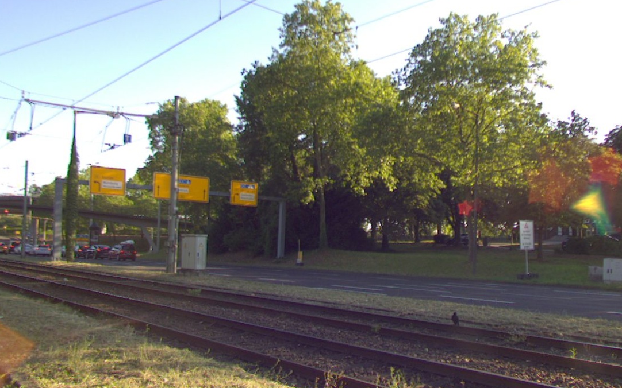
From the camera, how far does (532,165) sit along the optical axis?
32877 mm

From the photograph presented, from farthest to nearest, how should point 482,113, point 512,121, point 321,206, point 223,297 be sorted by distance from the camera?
1. point 321,206
2. point 482,113
3. point 512,121
4. point 223,297

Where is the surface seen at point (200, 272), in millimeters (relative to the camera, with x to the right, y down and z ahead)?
(-4594, 3237, 24731)

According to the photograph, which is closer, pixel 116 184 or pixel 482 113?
pixel 482 113

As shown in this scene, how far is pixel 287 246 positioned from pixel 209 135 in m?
20.9

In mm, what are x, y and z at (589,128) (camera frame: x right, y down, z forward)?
(16213, -3754, 32195)

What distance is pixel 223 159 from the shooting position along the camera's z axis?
64.5m

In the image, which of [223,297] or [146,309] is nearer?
[146,309]

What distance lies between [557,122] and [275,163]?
27.5m

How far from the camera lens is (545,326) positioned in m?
10.7

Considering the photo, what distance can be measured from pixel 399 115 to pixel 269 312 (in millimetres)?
25823

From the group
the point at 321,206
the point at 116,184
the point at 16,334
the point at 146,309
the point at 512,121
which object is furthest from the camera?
the point at 321,206

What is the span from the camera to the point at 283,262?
169 ft

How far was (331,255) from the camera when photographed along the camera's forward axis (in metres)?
50.7

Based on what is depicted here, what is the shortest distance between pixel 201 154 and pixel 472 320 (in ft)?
176

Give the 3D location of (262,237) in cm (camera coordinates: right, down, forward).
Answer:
(-471, 432, 5818)

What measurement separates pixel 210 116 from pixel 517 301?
6668 cm

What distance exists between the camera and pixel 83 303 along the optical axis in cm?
1640

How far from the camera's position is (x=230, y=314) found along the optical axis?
13.5 m

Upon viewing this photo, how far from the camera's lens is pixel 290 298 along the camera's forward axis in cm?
1715

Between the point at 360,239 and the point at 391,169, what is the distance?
29.7 ft

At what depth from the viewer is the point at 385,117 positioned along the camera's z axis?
3684 cm

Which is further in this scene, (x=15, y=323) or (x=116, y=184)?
(x=116, y=184)
